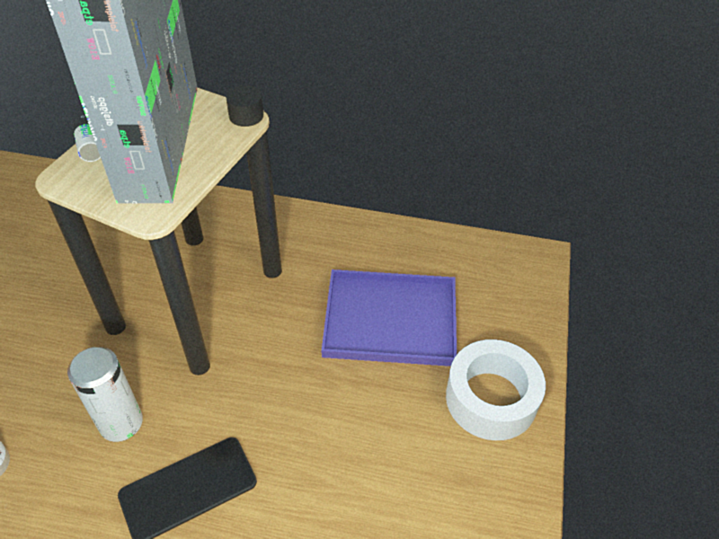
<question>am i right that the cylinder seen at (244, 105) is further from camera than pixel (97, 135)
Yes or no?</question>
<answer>yes</answer>
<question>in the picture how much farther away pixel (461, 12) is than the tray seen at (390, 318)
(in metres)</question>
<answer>1.73 meters</answer>
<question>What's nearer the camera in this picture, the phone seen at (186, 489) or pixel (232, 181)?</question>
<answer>the phone seen at (186, 489)</answer>
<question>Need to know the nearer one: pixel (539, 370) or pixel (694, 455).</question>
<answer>pixel (539, 370)</answer>
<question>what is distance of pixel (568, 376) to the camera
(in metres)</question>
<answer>1.66 meters</answer>
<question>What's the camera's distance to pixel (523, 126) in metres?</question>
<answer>2.27 meters</answer>
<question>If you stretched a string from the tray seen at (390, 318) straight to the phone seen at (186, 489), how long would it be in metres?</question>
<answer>0.35 meters</answer>
